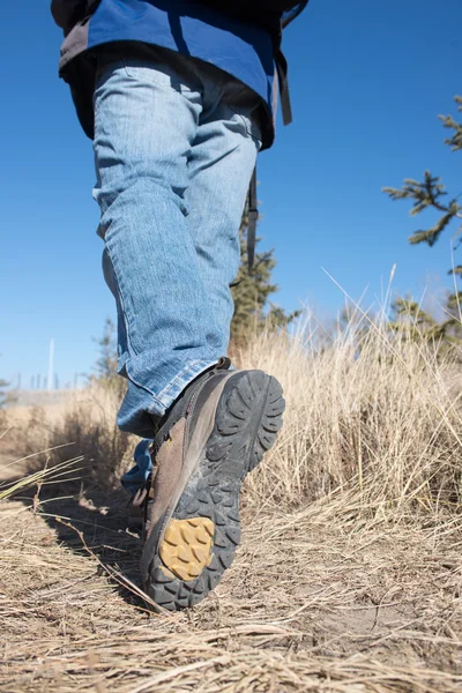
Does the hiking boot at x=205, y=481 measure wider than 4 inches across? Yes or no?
yes

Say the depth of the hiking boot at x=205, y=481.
0.986 metres

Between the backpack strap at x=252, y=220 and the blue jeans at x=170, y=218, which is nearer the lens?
the blue jeans

